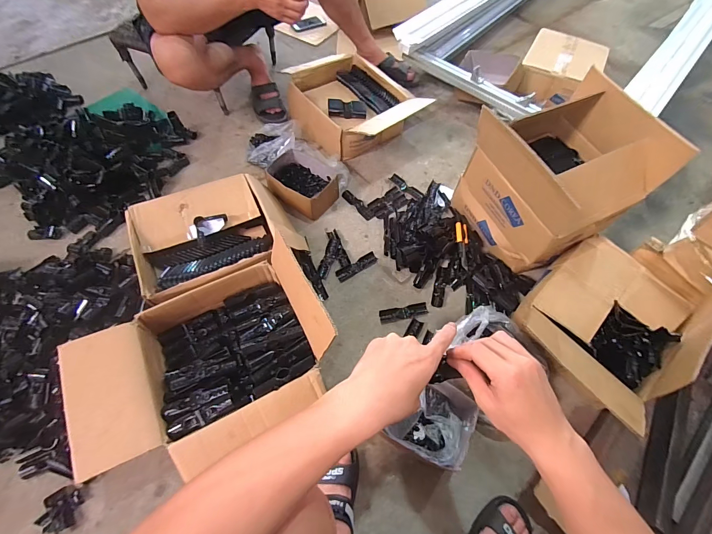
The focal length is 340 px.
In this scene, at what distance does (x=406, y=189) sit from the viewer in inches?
43.71

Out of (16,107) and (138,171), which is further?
(16,107)

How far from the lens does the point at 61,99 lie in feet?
4.032

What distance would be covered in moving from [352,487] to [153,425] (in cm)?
40.7

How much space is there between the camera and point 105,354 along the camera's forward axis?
2.199 ft

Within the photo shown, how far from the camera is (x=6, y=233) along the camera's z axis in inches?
38.30

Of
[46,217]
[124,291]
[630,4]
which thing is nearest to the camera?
[124,291]

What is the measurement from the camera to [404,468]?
2.375ft

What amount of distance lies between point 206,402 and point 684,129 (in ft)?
6.195

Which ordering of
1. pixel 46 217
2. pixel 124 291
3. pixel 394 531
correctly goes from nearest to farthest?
pixel 394 531
pixel 124 291
pixel 46 217

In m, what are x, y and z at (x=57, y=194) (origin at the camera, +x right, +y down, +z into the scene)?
(-0.858, -0.209, 0.969)

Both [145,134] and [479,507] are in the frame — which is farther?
[145,134]

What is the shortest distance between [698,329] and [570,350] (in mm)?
262

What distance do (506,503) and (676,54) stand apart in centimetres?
156.0

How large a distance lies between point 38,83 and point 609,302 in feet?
6.255

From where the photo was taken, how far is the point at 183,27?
0.864 m

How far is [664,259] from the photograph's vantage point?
32.28 inches

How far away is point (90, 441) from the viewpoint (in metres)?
0.591

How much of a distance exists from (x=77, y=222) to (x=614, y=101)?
56.01 inches

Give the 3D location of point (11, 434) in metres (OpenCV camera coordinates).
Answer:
(-0.707, 0.345, 0.694)

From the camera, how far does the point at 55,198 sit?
967mm

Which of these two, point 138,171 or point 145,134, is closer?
point 138,171

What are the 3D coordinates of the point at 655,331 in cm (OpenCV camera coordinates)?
(65.8, 14.3, 74.2)
